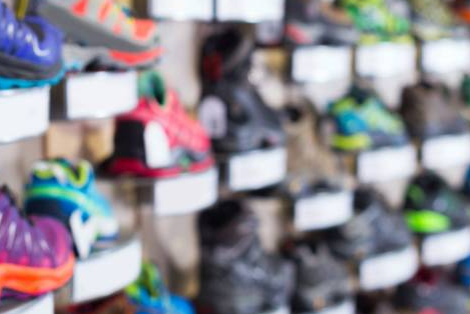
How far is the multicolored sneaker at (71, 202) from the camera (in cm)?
223.6
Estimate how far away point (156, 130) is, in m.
2.586
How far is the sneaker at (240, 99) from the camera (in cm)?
305.3
